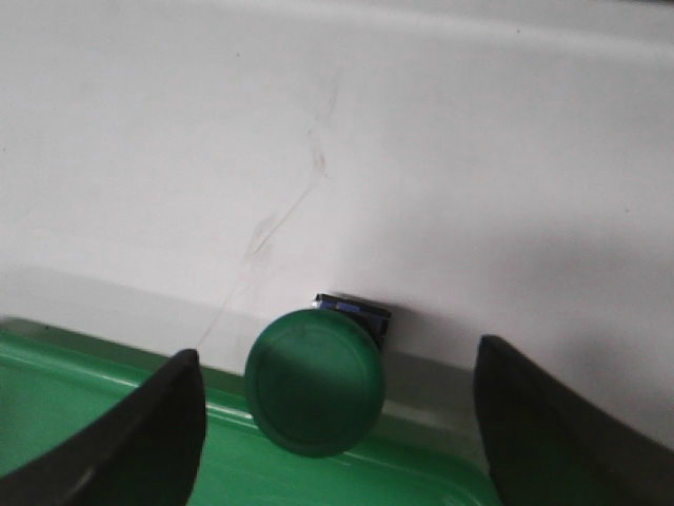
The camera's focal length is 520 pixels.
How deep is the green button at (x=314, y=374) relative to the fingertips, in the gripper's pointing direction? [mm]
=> 19 mm
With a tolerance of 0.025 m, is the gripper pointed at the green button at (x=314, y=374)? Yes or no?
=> Yes
